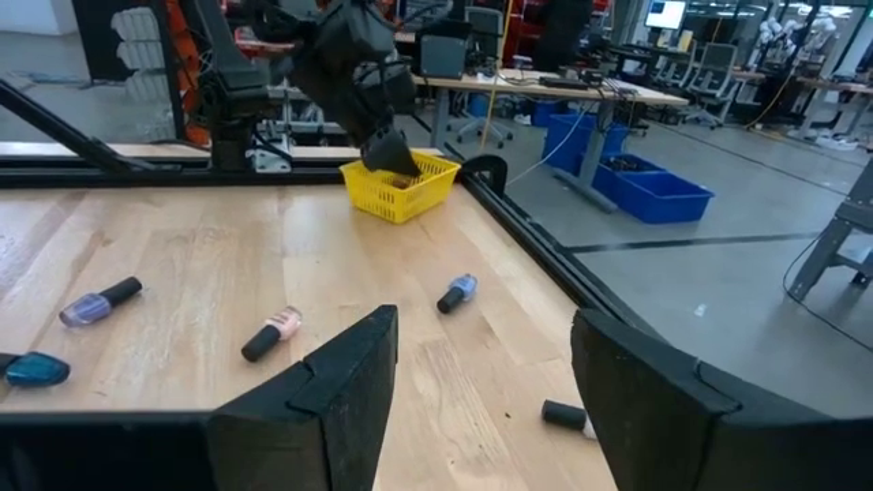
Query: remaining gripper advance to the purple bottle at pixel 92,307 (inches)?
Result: 8.9 in.
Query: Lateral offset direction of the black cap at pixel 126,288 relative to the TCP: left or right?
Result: Left.
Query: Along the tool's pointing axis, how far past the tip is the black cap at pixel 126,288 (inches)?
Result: 10.2 in.
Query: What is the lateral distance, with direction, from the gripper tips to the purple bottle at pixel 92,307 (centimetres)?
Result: Left 30.0 cm.
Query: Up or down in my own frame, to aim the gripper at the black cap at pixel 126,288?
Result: Down.
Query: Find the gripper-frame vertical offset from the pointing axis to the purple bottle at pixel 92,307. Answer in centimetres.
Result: Down 11.7 cm.
